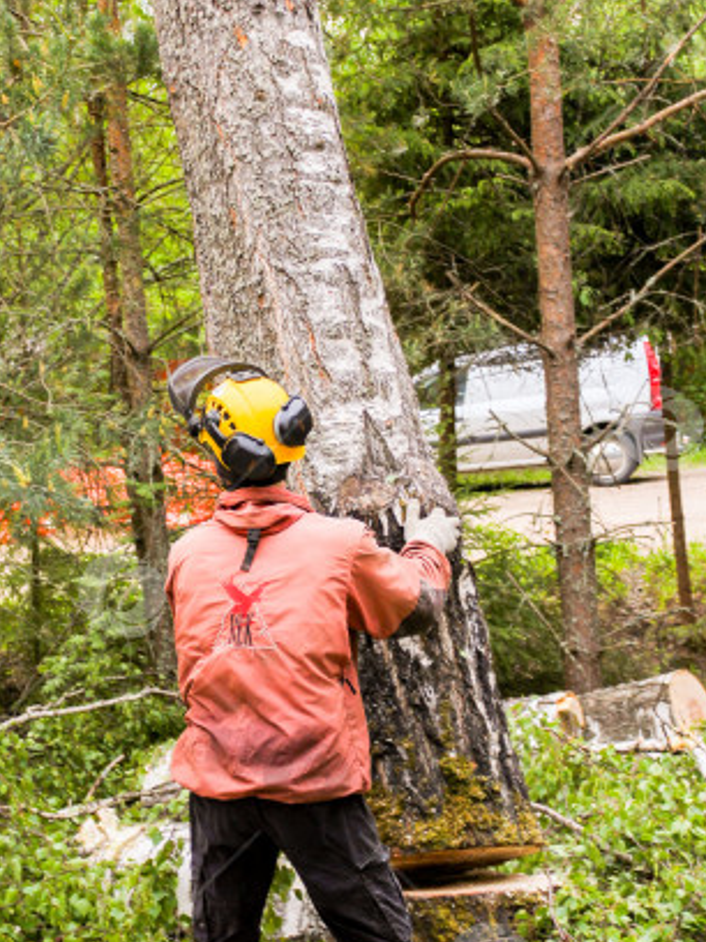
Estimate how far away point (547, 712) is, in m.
6.45
